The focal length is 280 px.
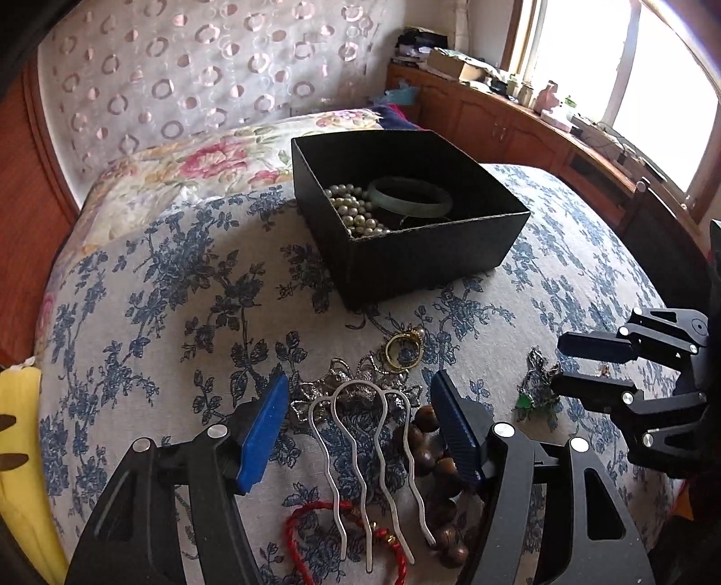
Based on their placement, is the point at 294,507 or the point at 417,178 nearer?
the point at 294,507

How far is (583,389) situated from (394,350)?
0.372ft

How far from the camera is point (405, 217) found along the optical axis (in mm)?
193

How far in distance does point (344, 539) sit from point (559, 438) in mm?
134

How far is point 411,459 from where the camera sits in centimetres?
10.5

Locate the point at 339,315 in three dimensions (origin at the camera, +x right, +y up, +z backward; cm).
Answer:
(-1.2, -0.5, -15.9)

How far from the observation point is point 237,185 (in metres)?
0.692

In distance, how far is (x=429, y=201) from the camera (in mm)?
224

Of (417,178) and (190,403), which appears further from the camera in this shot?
(417,178)

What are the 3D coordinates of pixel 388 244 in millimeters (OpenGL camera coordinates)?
(13, 28, -122)

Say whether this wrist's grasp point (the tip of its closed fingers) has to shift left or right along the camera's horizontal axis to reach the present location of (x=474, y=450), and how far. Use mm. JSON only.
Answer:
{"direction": "right", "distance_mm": 34}

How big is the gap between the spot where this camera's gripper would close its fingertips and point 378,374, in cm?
1.4

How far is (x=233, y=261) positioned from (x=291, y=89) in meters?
1.937

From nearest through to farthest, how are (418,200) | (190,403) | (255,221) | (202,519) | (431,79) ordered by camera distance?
(202,519), (190,403), (255,221), (418,200), (431,79)

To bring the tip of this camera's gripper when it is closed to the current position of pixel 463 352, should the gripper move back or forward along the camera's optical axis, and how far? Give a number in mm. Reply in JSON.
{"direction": "forward", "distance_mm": 21}

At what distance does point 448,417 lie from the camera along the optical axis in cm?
9.0

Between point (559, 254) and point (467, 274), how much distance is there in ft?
0.432

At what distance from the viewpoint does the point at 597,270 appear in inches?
8.49

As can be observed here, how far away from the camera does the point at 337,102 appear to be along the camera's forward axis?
5.274 ft

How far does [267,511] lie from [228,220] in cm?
20.3

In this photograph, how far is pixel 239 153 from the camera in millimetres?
824

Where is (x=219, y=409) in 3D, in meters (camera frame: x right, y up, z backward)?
(-0.071, -0.053, -0.121)

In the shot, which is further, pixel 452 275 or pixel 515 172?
pixel 515 172

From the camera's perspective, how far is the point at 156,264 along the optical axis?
0.556 ft

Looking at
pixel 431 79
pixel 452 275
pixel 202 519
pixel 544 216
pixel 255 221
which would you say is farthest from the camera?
pixel 431 79

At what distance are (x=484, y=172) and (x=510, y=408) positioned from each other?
162 mm

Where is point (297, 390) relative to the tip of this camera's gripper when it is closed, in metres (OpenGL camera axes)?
(-0.031, -0.007, -0.002)
